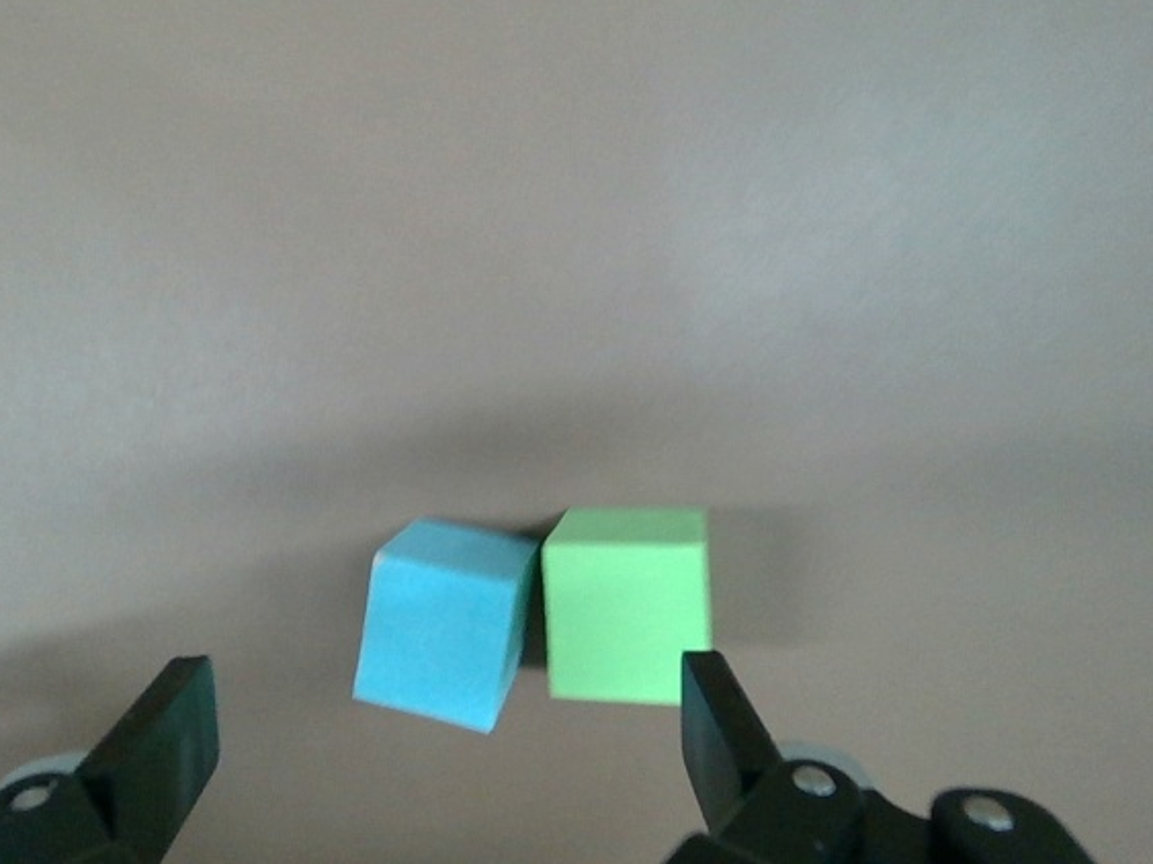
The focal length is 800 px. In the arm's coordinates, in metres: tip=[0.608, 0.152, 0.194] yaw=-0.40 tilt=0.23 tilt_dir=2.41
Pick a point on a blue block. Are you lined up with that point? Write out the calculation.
Blue block: pixel (443, 619)
Going straight down, the gripper lands at: (569, 488)
Gap right in the image ≈ -0.043 m
Gap up in the image ≈ -0.042 m
Image right, in the arm's axes = (cos(yaw), sin(yaw)) = (cos(-0.40), sin(-0.40)) = (0.921, -0.389)
Image up, in the arm's axes = (-sin(yaw), cos(yaw)) = (0.389, 0.921)
Move = gap right * image right + gap up * image up = -0.043 * (0.921, -0.389) + (-0.042) * (0.389, 0.921) = (-0.056, -0.022) m
New position = tip + move = (0.608, 0.152) + (-0.056, -0.022) = (0.552, 0.130) m
Length of the move = sqrt((-0.056)^2 + (-0.022)^2) = 0.060 m
Lined up (within 0.02 m)? 0.060 >= 0.02, so no
